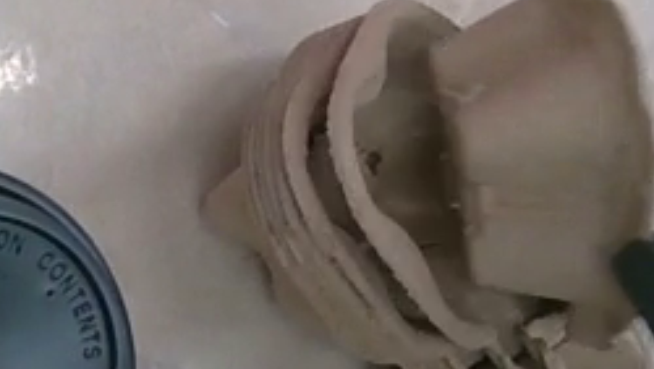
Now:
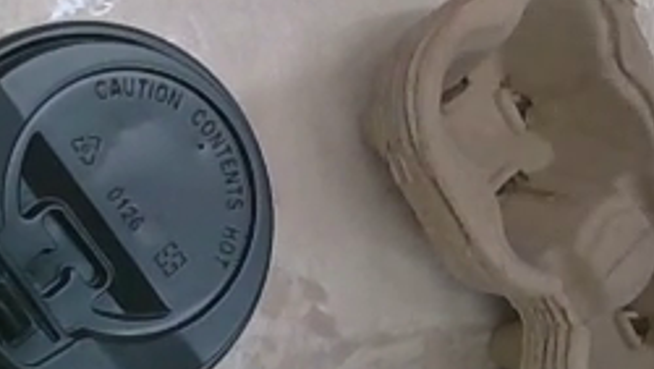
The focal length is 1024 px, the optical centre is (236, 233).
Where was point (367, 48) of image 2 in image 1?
[215, 111]
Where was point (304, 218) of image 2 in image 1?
[160, 298]
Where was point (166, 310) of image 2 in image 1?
out of view
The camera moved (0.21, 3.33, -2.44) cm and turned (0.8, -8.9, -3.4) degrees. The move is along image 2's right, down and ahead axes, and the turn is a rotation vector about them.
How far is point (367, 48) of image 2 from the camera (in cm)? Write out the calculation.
In image 1: (215, 111)
Lens distortion: small
With the camera's turn undone = (215, 111) rotated by (-0.8, 8.9, 3.4) degrees = (382, 128)
Shift in y = 128 − 48 = 80 px
Pixels from centre = 128 − 233 = -105 px
Depth = (focal length × move down − pixels from centre × move ahead) / shift = (1024 × 3.33 − (-105) × (-2.44)) / 80 = (3409.92 − 256.2) / 80 = 3153.72 / 80 = 39.4 cm
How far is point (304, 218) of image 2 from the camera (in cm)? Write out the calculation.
In image 1: (160, 298)
Lens distortion: small
With the camera's turn undone = (160, 298) rotated by (-0.8, 8.9, 3.4) degrees = (315, 313)
Shift in y = 313 − 218 = 95 px
Pixels from centre = 313 − 233 = 80 px
Depth = (focal length × move down − pixels from centre × move ahead) / shift = (1024 × 3.33 − 80 × (-2.44)) / 95 = (3409.92 − (-195.2)) / 95 = 3605.12 / 95 = 37.9 cm
